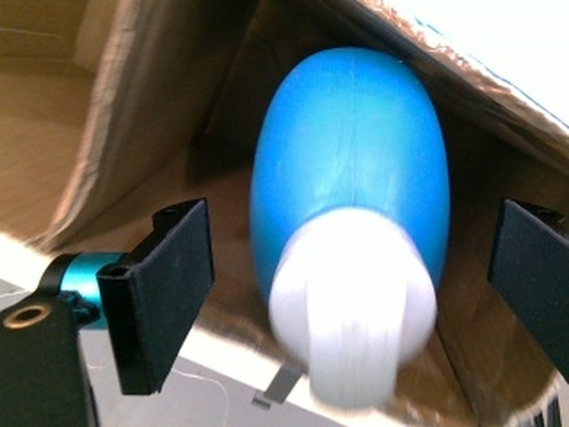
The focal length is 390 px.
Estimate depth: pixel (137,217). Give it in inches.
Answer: about 5.5 inches
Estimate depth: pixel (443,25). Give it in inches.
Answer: about 8.7 inches
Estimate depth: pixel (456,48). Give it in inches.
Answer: about 3.1 inches
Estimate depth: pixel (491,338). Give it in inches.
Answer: about 5.7 inches
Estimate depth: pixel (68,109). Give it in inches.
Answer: about 7.5 inches
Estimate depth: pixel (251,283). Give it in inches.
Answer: about 5.3 inches
